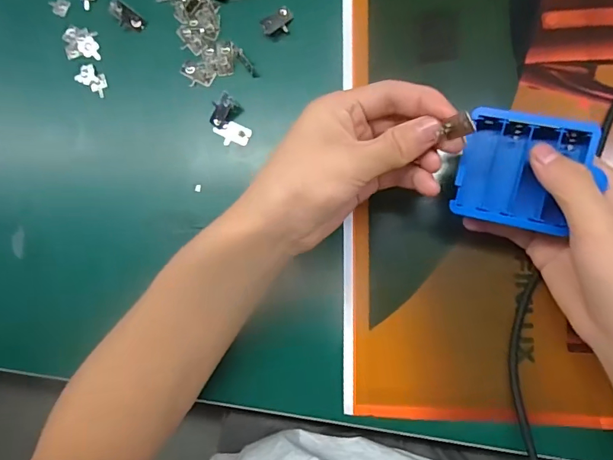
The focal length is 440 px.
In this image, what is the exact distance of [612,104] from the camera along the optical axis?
0.308 meters

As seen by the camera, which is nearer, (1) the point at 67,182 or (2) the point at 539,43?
(2) the point at 539,43

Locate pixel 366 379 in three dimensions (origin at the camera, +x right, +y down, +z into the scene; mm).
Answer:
(44, 108, 319)

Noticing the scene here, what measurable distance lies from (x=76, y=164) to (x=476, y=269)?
331mm

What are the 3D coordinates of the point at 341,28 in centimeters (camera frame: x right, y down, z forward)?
(2.7, -15.6, 34.4)

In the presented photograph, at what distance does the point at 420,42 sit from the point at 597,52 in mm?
125

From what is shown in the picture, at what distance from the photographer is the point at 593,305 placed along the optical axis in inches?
9.57

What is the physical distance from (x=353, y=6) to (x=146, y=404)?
1.060ft

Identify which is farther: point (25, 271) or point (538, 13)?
point (25, 271)

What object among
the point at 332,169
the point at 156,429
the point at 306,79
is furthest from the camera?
the point at 306,79

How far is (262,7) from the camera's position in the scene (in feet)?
1.173

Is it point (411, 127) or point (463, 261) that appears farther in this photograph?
point (463, 261)

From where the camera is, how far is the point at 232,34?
35.9cm

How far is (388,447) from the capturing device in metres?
0.395

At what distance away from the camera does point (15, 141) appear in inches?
15.10

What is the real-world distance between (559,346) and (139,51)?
1.299 feet

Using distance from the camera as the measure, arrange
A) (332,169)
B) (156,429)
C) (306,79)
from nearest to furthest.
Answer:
(332,169), (156,429), (306,79)

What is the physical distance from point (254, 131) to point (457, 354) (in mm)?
228

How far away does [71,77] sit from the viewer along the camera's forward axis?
377 millimetres

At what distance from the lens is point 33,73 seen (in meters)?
0.386

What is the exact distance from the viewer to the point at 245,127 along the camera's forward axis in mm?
352

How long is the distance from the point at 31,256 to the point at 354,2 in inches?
13.18

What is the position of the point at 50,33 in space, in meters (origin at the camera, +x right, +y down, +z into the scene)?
(-0.218, -0.168, 0.384)
